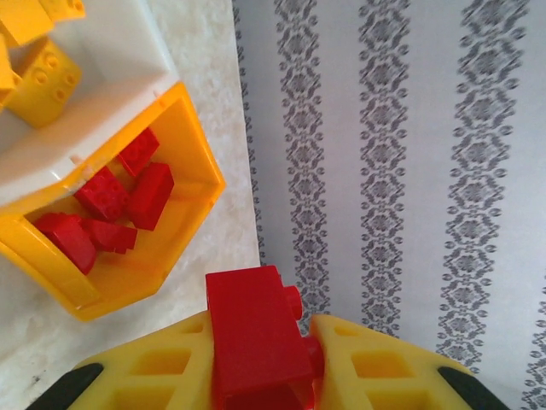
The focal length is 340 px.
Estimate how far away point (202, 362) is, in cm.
6.5
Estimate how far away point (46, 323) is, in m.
0.276
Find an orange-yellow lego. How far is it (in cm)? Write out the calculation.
Position in the image: (49, 76)
Opposite edges: (20, 117), (64, 54)
Span in the image = sqrt((64 - 20)^2 + (117 - 54)^2) = 77 px
True span ≈ 5.8 cm
Distance from the camera = focal length * true span / span in the image = 340 * 5.8 / 77 = 25.6 cm
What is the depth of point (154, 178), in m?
0.336
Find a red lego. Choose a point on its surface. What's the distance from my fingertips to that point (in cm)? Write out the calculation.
Where the fingertips would meet: pixel (270, 330), depth ≈ 9.4 cm
Red lego: pixel (148, 198), depth ≈ 32.1 cm
Forward = object depth - fingertip depth = 32.1 - 9.4 = 22.7 cm
Right of the fingertips ≈ -11.4 cm
Down from the fingertips ≈ -4.3 cm
Total distance = sqrt(forward^2 + right^2 + down^2) = sqrt(22.7^2 + (-11.4)^2 + (-4.3)^2) = 25.8 cm
